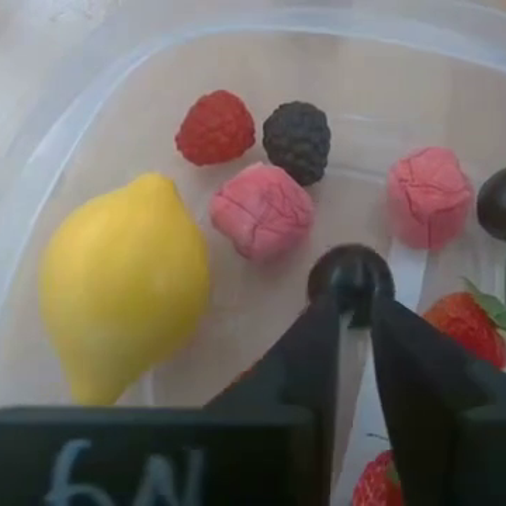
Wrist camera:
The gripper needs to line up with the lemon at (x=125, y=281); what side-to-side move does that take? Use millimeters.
Left: 56mm

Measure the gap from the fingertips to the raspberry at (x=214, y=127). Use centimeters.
8.4cm

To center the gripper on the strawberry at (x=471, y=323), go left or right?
Right

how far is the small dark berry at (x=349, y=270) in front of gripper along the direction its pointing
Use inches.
0.9in

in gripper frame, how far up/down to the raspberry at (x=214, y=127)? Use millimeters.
Up: 42mm

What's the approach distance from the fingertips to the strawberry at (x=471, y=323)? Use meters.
0.016m

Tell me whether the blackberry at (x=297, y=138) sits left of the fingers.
Yes

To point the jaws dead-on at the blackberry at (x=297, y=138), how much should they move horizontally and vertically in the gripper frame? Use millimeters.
Left: 14mm; up: 39mm

